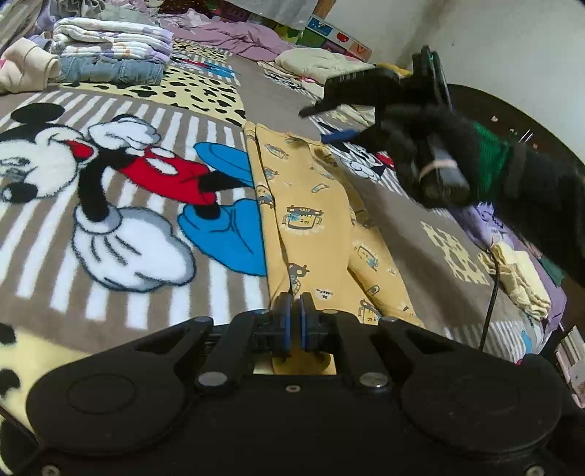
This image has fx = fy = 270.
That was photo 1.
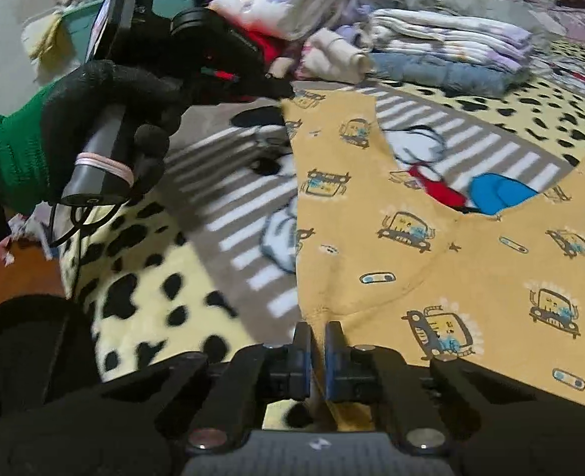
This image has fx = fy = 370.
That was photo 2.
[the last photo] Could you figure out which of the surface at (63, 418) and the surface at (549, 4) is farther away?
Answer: The surface at (549, 4) lies farther out.
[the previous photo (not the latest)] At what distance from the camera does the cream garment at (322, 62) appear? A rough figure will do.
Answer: Close to 39 inches.
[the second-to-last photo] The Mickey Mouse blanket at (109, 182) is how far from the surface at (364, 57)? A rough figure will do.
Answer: Roughly 79 inches.
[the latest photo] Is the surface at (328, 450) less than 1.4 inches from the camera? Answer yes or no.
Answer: no
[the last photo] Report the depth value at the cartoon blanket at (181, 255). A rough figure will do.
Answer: It's about 10 inches away.
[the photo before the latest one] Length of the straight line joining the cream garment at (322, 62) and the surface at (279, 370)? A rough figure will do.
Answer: About 47 inches.
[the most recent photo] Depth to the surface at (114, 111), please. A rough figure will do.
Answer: I'd estimate 8 inches.
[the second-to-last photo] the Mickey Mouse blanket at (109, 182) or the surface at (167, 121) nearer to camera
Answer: Looks like the Mickey Mouse blanket at (109, 182).
